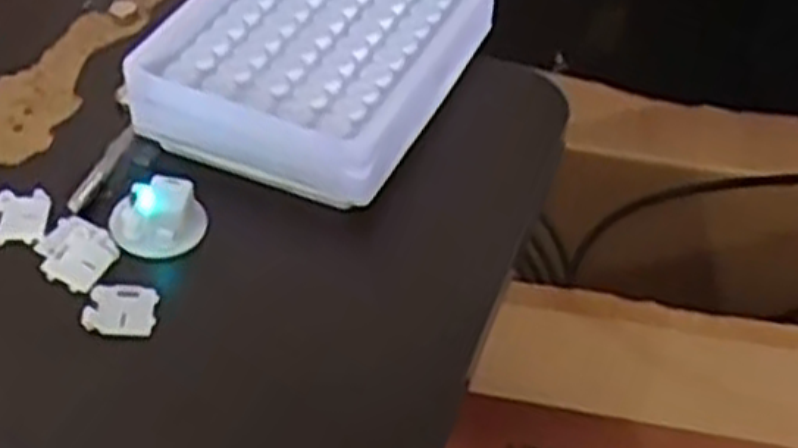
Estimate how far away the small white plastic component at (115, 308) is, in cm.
34.5
